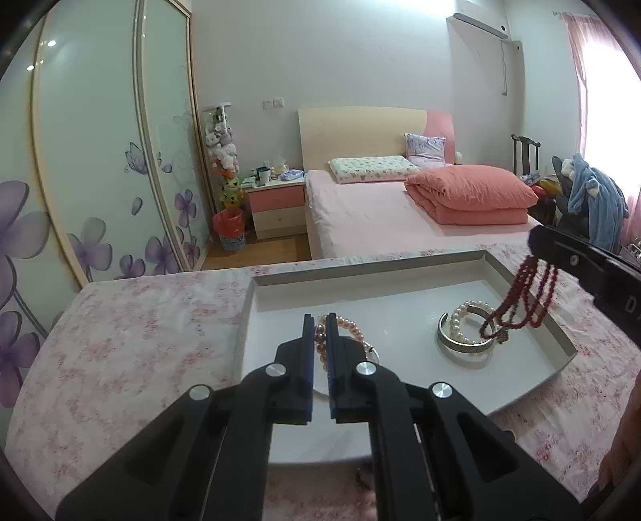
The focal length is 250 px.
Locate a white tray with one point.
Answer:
(561, 341)

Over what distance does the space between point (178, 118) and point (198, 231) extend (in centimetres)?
91.4

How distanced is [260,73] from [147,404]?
2237 millimetres

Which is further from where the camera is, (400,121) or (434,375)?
(400,121)

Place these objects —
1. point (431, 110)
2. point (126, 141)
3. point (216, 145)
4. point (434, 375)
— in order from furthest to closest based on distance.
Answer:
1. point (431, 110)
2. point (216, 145)
3. point (126, 141)
4. point (434, 375)

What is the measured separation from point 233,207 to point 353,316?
6.272ft

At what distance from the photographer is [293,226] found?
197.6cm

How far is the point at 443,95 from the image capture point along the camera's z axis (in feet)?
5.79

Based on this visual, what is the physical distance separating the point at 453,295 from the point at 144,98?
1.60 meters

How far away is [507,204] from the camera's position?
0.99m

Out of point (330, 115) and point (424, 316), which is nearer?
point (424, 316)

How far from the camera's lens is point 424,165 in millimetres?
1797

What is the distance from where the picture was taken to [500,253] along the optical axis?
34.3 centimetres

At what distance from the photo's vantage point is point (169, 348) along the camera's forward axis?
0.761ft

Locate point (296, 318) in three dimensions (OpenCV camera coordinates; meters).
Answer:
(-0.026, 0.062, 0.266)

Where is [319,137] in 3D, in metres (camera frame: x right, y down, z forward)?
(0.004, -1.034, 1.879)

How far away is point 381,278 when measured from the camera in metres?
0.29

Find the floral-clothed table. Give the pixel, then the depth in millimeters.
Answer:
(140, 341), 238 millimeters

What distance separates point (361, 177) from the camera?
166.9cm
